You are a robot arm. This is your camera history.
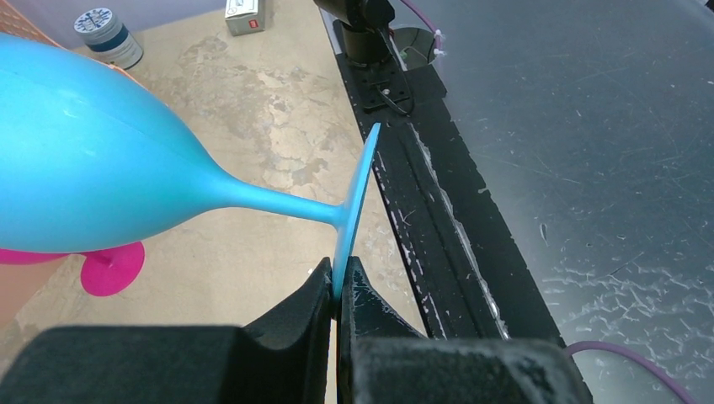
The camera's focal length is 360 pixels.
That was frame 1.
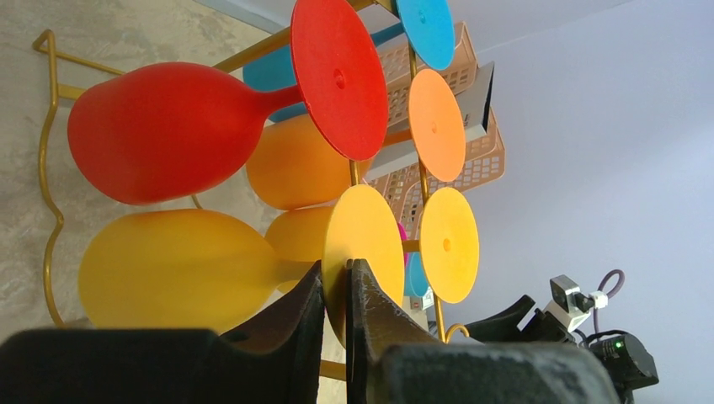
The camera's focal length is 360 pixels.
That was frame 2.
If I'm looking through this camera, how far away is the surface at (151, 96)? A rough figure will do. The camera is 185 mm from the surface at (151, 96).
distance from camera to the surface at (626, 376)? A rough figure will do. 484 mm or so.
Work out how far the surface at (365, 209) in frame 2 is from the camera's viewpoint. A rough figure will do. It's roughly 160 mm from the lens.
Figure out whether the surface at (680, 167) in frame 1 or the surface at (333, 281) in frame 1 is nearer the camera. The surface at (333, 281) in frame 1 is closer.
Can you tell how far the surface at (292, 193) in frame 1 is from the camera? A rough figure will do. 437 mm, roughly.
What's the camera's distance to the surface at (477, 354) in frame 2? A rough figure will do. 33 mm or so.
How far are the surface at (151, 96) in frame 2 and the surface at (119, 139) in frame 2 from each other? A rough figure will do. Straight line: 30 mm.
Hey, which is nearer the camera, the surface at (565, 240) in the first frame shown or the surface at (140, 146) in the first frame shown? It looks like the surface at (140, 146) in the first frame shown is nearer.
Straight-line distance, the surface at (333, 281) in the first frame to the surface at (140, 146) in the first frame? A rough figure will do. Around 78 mm, point to point.
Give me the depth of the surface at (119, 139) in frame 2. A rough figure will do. Close to 191 mm.
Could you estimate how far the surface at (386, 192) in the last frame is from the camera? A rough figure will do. About 854 mm from the camera.
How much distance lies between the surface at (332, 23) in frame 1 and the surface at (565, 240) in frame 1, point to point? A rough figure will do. Straight line: 469 mm.
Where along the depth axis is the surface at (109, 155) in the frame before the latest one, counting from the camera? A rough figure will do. I'd estimate 113 mm.
